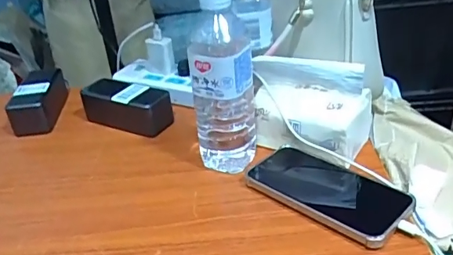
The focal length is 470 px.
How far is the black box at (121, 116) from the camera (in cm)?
66.5
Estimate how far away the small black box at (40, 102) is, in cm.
68.5
